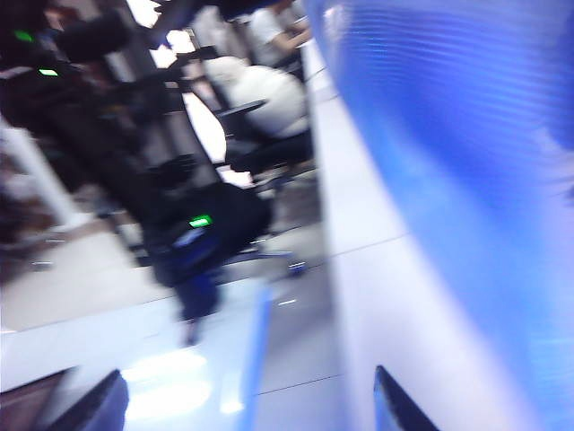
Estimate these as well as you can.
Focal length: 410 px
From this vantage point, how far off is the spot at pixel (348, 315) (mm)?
Around 450 mm.
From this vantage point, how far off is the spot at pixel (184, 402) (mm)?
Around 419 mm.
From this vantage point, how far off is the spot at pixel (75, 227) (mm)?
Around 3343 mm.
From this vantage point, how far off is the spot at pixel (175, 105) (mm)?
Around 1824 mm.
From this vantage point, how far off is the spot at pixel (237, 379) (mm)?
Around 422 mm.
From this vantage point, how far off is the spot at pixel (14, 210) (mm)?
Around 3095 mm.
